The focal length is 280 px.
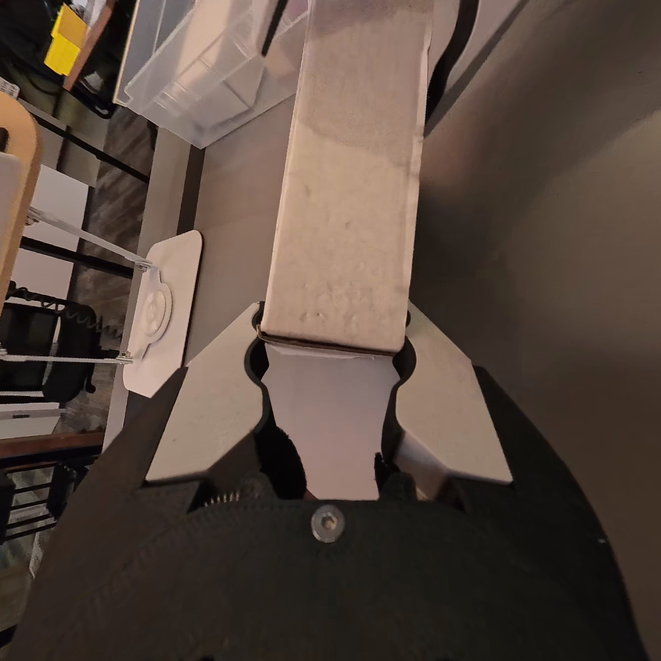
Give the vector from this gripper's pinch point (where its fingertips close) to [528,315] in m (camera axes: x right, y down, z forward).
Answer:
(0.106, 0.008, -0.004)

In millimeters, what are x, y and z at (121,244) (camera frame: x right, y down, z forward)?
(-2145, -881, 2844)

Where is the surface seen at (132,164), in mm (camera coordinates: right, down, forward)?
(-2179, -1831, 3050)

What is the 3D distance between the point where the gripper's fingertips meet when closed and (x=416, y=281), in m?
0.070

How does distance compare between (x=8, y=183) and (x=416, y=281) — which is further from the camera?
(x=8, y=183)

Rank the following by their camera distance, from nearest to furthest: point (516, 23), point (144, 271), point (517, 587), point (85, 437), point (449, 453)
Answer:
point (517, 587) → point (449, 453) → point (516, 23) → point (144, 271) → point (85, 437)

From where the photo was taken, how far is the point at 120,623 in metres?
0.039

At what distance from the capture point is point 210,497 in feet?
0.207

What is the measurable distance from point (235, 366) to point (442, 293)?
0.452 feet

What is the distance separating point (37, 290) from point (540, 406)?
15.683ft

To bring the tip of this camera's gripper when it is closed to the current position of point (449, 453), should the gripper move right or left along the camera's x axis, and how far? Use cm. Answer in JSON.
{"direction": "right", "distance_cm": 2.8}

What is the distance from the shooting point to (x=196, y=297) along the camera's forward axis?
347 millimetres

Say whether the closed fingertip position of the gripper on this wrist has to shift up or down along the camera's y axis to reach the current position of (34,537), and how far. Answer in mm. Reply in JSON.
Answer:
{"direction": "down", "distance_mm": 2135}

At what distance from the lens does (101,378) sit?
2.527 metres

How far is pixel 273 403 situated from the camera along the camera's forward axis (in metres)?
0.243

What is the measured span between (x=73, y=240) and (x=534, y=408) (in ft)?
16.488

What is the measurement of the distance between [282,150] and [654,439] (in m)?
0.350

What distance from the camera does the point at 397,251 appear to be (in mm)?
101

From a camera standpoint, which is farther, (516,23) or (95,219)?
(95,219)

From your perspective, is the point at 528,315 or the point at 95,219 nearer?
the point at 528,315

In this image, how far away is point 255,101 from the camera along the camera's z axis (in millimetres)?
312

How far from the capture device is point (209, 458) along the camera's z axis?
0.063 m

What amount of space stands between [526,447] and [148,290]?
0.484m

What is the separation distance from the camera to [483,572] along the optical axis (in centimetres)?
4.3

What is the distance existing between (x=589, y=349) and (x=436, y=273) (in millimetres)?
86

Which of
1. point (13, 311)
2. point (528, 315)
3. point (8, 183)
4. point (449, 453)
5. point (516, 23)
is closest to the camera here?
point (449, 453)

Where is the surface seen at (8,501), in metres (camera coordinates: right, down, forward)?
(-1.417, 0.754, 1.221)
